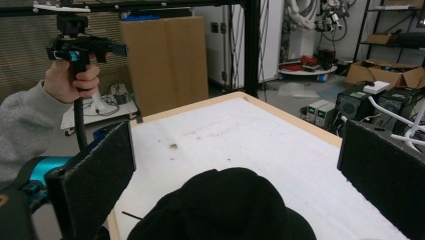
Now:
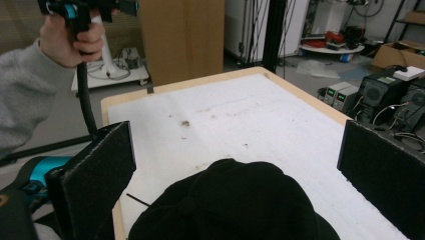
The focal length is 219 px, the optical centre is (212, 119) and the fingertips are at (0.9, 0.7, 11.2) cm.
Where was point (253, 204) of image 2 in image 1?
[231, 200]
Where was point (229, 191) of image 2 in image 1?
[210, 191]
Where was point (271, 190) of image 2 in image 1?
[246, 188]
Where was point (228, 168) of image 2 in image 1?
[209, 175]
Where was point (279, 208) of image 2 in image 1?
[254, 202]
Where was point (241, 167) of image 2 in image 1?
[220, 172]
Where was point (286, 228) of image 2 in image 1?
[260, 218]
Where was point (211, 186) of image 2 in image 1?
[195, 188]
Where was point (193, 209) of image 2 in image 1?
[180, 206]
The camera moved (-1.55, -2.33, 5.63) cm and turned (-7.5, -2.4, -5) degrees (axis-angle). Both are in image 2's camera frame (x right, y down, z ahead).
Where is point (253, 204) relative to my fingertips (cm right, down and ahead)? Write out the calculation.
Same point in image 1: (231, 200)
Lens distortion: small
Corrected for the turn = (231, 200) rotated by (7.5, 2.4, 5) degrees = (234, 171)
Parallax in y = 171 - 204 = -33 px
Pixels from centre = 171 - 119 = 52 px
Depth = (focal length * move down - pixels from centre * move ahead) / parallax = (219 * (-2.33) - 52 * 5.63) / (-33) = (-510.27 - 292.76) / (-33) = -803.03 / (-33) = 24.3 cm
Right of the camera = (x - centre x) * depth / focal length = (253 - 212) * 24.3 / 219 = 4.5 cm
Down from the camera = (y - centre y) * depth / focal length = (204 - 119) * 24.3 / 219 = 9.4 cm
From the fingertips = (right, down, depth) - fingertips = (4.5, 9.4, 24.3) - (0.9, 0.7, 11.2) = (3.6, 8.7, 13.1) cm
If I closed now, would that point be between the fingertips? no
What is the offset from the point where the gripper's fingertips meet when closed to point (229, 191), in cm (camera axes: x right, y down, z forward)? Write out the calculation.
Same point in image 1: (210, 191)
Lens distortion: small
Corrected for the turn = (210, 191) rotated by (7.5, 2.4, 5) degrees = (214, 160)
Parallax in y = 160 - 191 = -31 px
Pixels from centre = 160 - 119 = 41 px
Depth = (focal length * move down - pixels from centre * move ahead) / parallax = (219 * (-2.33) - 41 * 5.63) / (-31) = (-510.27 - 230.83) / (-31) = -741.1 / (-31) = 23.9 cm
Right of the camera = (x - centre x) * depth / focal length = (229 - 212) * 23.9 / 219 = 1.9 cm
Down from the camera = (y - centre y) * depth / focal length = (191 - 119) * 23.9 / 219 = 7.9 cm
From the fingertips = (right, down, depth) - fingertips = (1.9, 7.9, 23.9) - (0.9, 0.7, 11.2) = (1.0, 7.2, 12.7) cm
If I closed now, would that point be between the fingertips? no
